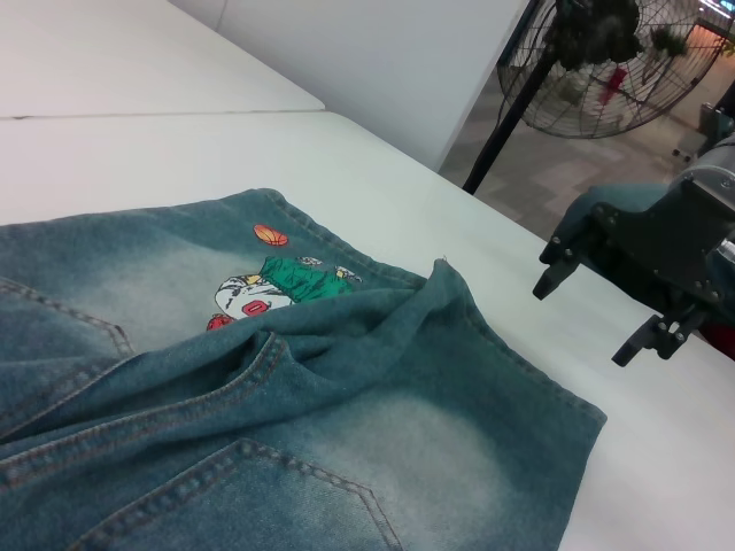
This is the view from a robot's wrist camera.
Based on this photo, what's the distance between the spot at 203,26 and the spot at 226,102, in cm? Use a full sentence.
The direct distance between the spot at 203,26 and the spot at 226,102 works out to 29.9cm.

Of the spot at 720,458 and the shorts at 229,459, is the latter farther from the camera? (Y/N)
Answer 'can't see it' if you can't see it.
N

Relative to the camera, is the spot at 71,31 farther off than the spot at 516,157? (Y/N)
N

Give the pixel coordinates of the black floor fan. Answer 'can't see it' if you can't see it.
609,57

